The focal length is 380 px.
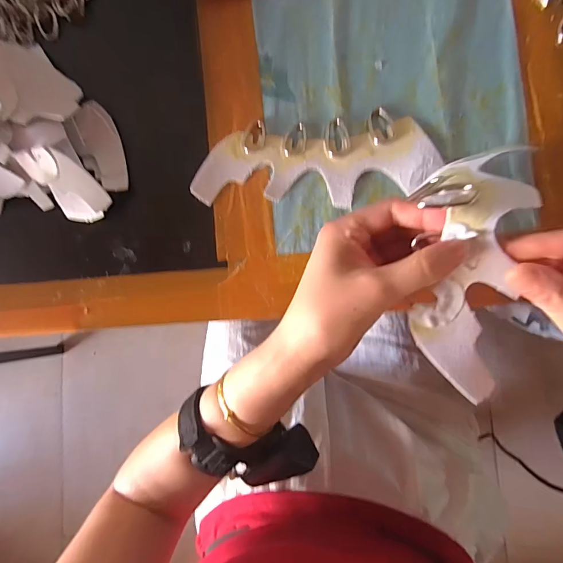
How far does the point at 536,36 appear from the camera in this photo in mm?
297

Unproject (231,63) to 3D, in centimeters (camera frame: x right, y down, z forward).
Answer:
(-4.4, -19.1, 33.1)

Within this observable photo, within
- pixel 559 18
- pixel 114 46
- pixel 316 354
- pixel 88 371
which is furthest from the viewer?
pixel 88 371

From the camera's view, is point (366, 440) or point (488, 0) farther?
point (366, 440)

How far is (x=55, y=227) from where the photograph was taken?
34.7 centimetres

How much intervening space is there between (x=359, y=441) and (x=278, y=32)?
402mm

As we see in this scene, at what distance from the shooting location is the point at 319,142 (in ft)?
1.03

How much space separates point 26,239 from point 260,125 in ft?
0.79

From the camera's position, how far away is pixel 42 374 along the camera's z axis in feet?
3.68

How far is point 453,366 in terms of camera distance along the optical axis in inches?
9.03

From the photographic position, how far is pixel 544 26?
0.30 m

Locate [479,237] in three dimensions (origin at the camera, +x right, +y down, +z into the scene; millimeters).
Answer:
(113, -25, 215)

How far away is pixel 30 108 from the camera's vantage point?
0.993 ft

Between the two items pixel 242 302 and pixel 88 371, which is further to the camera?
pixel 88 371

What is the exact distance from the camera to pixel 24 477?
3.627ft

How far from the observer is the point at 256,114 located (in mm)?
325

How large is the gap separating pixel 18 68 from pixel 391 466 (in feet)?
1.61

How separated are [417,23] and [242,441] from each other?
0.35 m

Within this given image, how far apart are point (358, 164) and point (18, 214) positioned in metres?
0.31

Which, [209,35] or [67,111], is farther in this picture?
[209,35]

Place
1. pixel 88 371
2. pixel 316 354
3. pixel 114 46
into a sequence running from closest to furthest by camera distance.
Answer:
pixel 316 354, pixel 114 46, pixel 88 371

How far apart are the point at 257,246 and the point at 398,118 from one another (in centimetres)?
15.5

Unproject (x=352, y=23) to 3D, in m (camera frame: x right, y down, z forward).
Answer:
(0.059, -0.216, 0.316)
